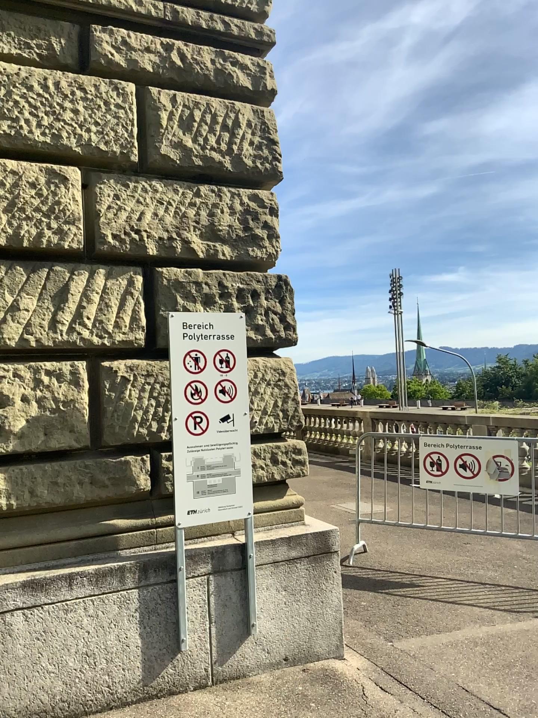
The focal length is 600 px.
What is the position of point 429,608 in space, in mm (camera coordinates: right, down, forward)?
(1104, 1765, 4105)

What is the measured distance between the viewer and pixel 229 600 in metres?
3.13

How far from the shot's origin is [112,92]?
3232 millimetres

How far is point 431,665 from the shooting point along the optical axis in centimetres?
331

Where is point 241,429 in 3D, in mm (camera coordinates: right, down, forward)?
(-143, 415, 3186)

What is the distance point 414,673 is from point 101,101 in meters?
3.51

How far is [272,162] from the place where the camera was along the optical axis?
11.8ft

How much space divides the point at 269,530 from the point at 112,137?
2.33 m

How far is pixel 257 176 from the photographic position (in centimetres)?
357

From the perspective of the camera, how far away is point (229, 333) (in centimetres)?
320

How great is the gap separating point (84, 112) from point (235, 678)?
10.2ft

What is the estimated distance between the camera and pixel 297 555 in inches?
132

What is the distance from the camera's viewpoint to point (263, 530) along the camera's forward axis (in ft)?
11.1

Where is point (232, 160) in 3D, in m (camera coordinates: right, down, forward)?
(-0.21, -1.12, 3.50)

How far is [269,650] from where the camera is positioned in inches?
127
